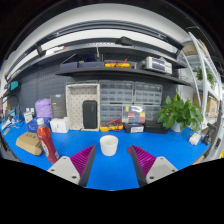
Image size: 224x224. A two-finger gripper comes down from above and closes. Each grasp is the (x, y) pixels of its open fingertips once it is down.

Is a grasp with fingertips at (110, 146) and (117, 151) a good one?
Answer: Yes

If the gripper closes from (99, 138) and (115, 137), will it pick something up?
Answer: No

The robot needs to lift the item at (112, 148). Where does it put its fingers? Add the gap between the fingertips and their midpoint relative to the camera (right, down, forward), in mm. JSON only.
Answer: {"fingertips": [[99, 149], [119, 147]], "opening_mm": 89, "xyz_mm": [-14, 172, 379]}

